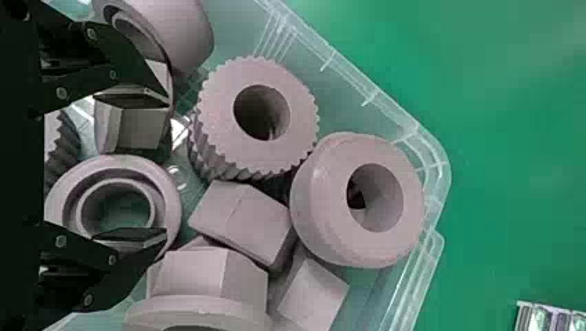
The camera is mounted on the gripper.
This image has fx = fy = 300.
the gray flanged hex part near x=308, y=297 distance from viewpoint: 9.7 inches
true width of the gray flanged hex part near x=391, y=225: 4.0 inches
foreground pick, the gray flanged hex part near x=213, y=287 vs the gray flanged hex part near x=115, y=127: the gray flanged hex part near x=213, y=287
